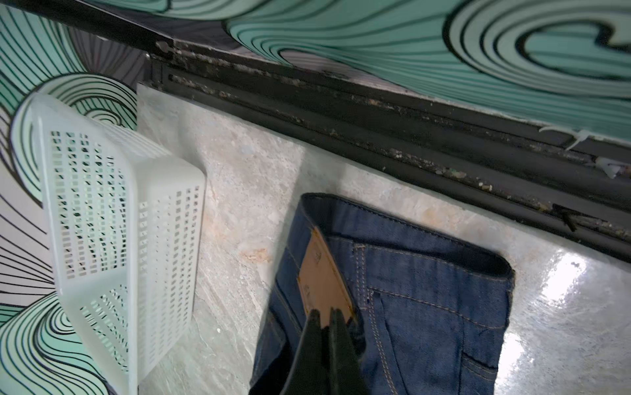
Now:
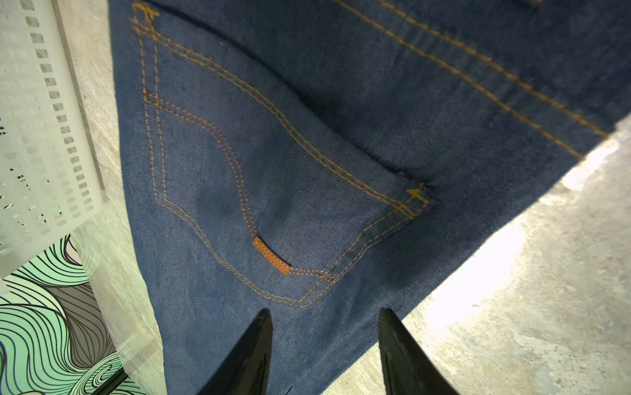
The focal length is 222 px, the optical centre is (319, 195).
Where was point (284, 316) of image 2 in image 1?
out of view
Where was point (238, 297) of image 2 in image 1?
out of view
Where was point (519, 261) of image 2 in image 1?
out of view
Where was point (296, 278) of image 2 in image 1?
out of view
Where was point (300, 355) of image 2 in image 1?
out of view
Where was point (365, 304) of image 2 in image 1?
out of view
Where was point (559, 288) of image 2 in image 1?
out of view
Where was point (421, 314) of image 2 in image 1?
out of view
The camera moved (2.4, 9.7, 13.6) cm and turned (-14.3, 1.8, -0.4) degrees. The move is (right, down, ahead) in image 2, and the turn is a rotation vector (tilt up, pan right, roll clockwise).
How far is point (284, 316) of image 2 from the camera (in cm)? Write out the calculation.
In image 1: out of view, so can't triangulate
Estimated depth ≈ 18.0 cm
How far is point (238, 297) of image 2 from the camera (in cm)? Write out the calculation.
In image 1: out of view, so can't triangulate
Estimated depth ≈ 19.5 cm
